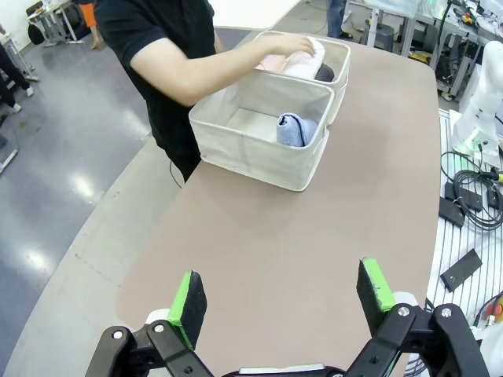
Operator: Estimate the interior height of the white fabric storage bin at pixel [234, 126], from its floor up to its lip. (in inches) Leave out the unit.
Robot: 5
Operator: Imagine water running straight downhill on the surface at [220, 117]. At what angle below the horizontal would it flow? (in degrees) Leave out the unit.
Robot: 88
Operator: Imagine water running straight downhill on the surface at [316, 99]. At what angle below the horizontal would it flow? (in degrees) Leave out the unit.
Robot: 90
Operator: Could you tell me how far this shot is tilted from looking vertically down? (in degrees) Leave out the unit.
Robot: 34
